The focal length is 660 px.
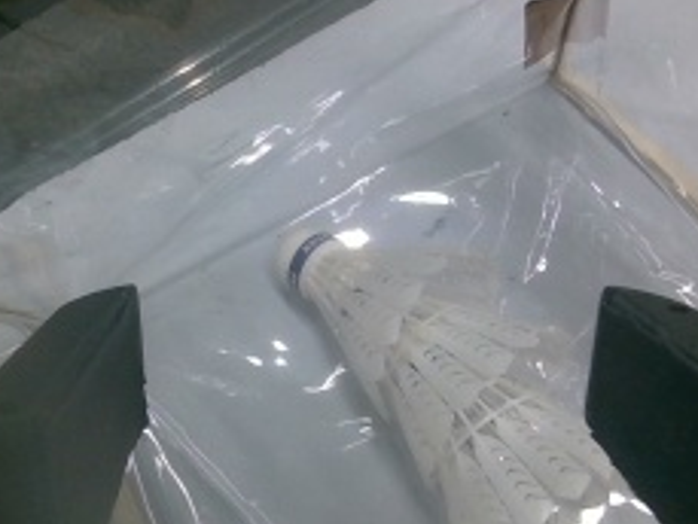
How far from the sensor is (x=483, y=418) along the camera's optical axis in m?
0.204

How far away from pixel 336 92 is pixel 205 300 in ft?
0.376

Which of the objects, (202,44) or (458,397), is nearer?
(458,397)

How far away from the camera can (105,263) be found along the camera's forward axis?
0.279 meters

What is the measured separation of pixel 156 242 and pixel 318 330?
83 mm

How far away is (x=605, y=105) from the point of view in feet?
0.935

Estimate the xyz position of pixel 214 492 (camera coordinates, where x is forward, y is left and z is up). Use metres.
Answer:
(0.229, 0.047, -0.081)

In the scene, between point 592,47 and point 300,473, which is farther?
point 592,47

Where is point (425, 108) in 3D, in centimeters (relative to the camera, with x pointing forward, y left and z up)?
(29.7, -3.3, 6.8)

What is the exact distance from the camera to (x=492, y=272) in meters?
0.258

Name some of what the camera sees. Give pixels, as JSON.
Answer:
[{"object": "white shuttlecock", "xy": [425, 376]}]

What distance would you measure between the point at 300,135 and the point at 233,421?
0.429 ft

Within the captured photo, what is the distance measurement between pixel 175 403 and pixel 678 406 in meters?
0.198

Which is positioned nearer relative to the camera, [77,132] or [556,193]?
[556,193]

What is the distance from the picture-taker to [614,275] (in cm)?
25.2

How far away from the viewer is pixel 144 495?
22.9cm

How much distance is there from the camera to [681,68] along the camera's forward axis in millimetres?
290

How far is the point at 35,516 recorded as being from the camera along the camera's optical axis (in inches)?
2.50
